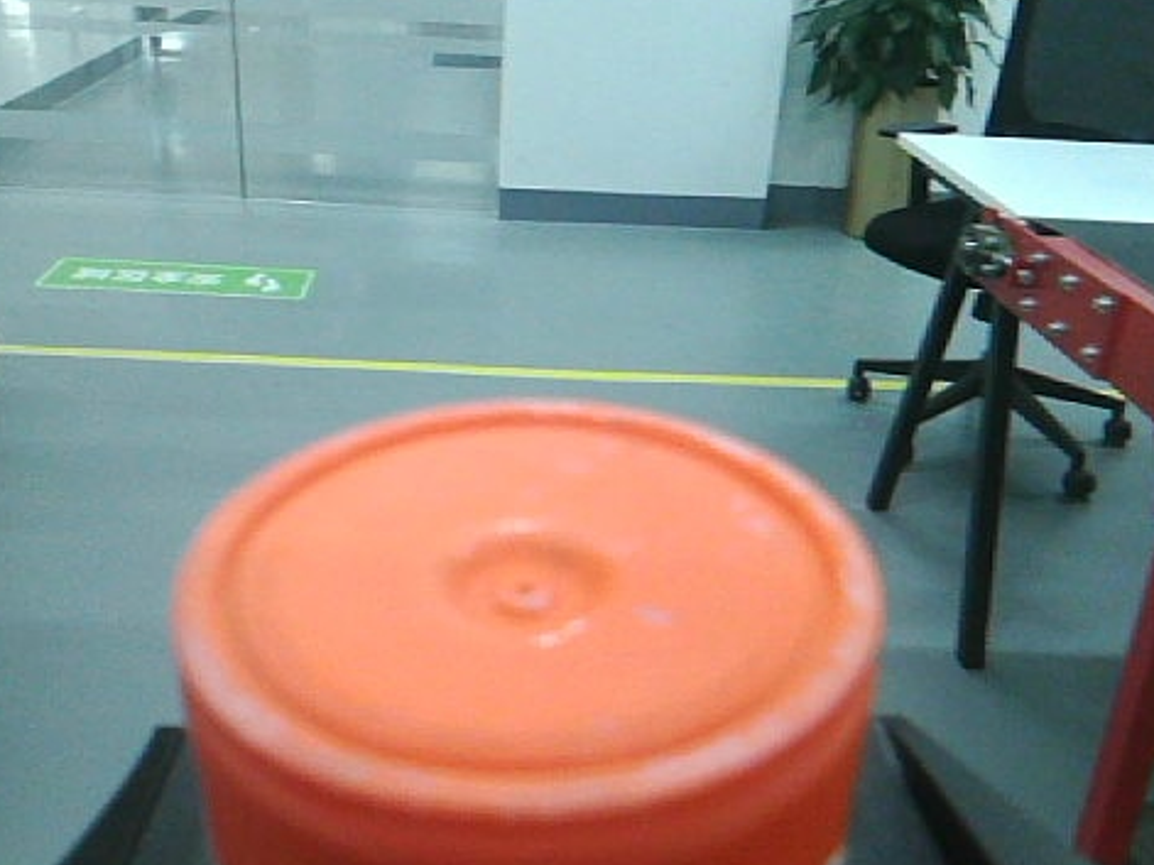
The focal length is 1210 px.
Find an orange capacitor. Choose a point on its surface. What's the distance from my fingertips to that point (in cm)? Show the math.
Where the fingertips would meet: at (513, 771), depth ≈ 12.0 cm
Orange capacitor: at (527, 660), depth ≈ 7.5 cm
Forward = object depth − fingertip depth = 7.5 − 12.0 = -4.5 cm
Right of the fingertips ≈ 0.1 cm
Down from the fingertips ≈ -1.8 cm
Distance = √(forward² + right² + down²) = √((-4.5)² + 0.1² + (-1.8)²) = 4.8 cm
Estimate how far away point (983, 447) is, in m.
2.02
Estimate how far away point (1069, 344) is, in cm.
124.2
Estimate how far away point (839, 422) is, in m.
2.88
